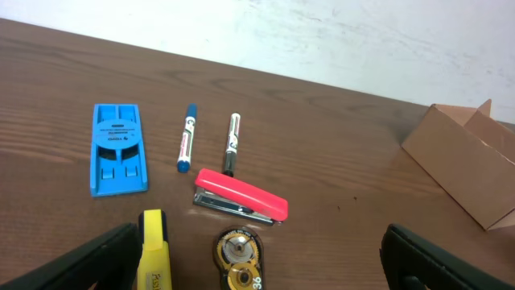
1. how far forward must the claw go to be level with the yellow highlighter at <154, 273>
7.0cm
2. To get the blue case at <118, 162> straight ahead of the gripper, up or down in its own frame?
down
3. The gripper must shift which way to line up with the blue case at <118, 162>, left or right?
left
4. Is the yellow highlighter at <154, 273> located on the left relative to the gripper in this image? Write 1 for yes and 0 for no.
1
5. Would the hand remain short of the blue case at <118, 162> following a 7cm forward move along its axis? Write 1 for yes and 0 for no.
1
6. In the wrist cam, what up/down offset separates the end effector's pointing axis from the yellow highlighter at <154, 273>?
down: 11.0cm
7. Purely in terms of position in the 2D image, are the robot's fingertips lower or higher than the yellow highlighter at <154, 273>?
higher
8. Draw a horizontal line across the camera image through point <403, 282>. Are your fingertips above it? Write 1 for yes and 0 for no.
1
